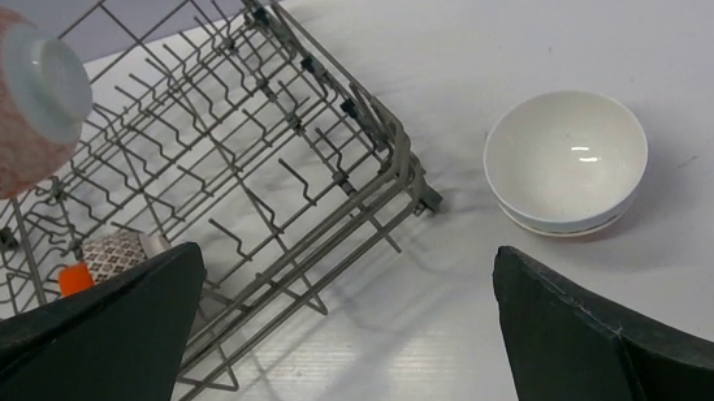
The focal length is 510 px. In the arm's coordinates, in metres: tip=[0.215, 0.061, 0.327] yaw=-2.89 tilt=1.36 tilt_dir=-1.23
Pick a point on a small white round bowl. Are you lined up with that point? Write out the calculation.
Small white round bowl: pixel (567, 151)
Going straight down, the gripper lands at: (507, 384)
Error right in the picture ~ 0.079 m
Error up in the picture ~ 0.185 m
Picture right, in the arm's axes = (cos(yaw), sin(yaw)) = (cos(-2.89), sin(-2.89)) = (-0.969, -0.249)
Picture up, in the arm's axes = (-sin(yaw), cos(yaw)) = (0.249, -0.969)
Move = error right * picture right + error up * picture up = 0.079 * (-0.969, -0.249) + 0.185 * (0.249, -0.969) = (-0.030, -0.199) m
New position = tip + move = (0.215, 0.061) + (-0.030, -0.199) = (0.185, -0.138) m
Length of the move = sqrt((-0.030)**2 + (-0.199)**2) = 0.201 m
Lined up (within 0.02 m)? 0.201 >= 0.02, so no
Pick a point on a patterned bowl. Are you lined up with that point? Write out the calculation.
Patterned bowl: pixel (9, 80)
Going straight down, the gripper lands at: (507, 384)
Error right in the picture ~ -0.187 m
Error up in the picture ~ 0.117 m
Picture right, in the arm's axes = (cos(yaw), sin(yaw)) = (cos(-2.89), sin(-2.89)) = (-0.969, -0.249)
Picture up, in the arm's axes = (-sin(yaw), cos(yaw)) = (0.249, -0.969)
Move = error right * picture right + error up * picture up = -0.187 * (-0.969, -0.249) + 0.117 * (0.249, -0.969) = (0.210, -0.067) m
New position = tip + move = (0.215, 0.061) + (0.210, -0.067) = (0.425, -0.006) m
Length of the move = sqrt(0.210**2 + (-0.067)**2) = 0.220 m
Lined up (within 0.02 m)? 0.220 >= 0.02, so no
